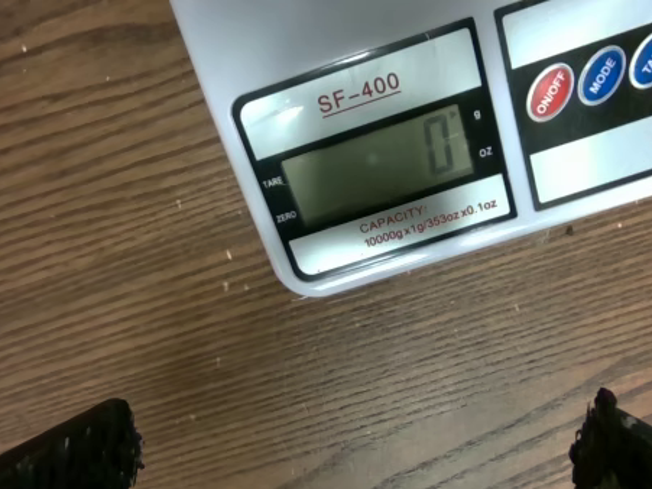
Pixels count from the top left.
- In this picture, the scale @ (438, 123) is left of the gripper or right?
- From what I can see, right.
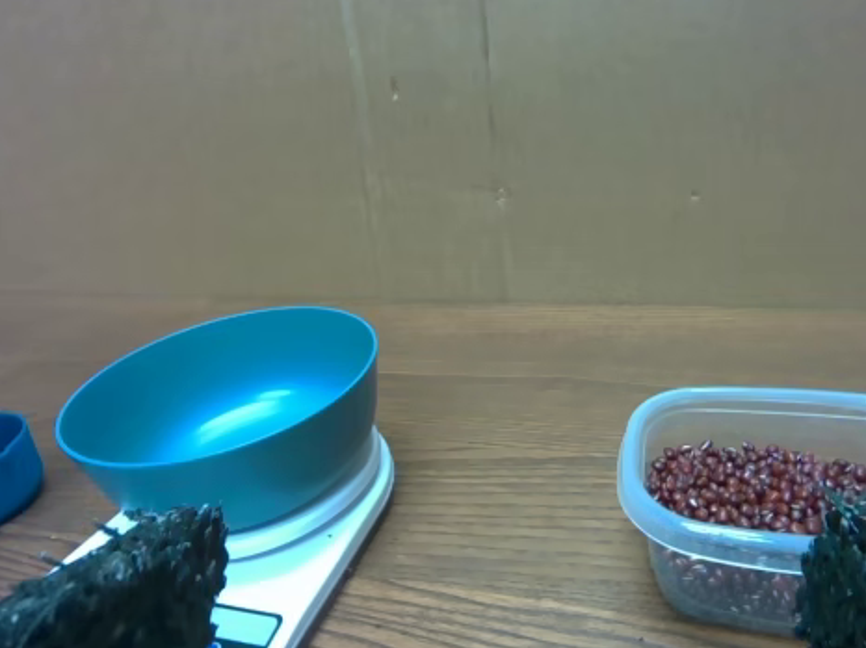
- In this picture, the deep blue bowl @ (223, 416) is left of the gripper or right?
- From what I can see, left.
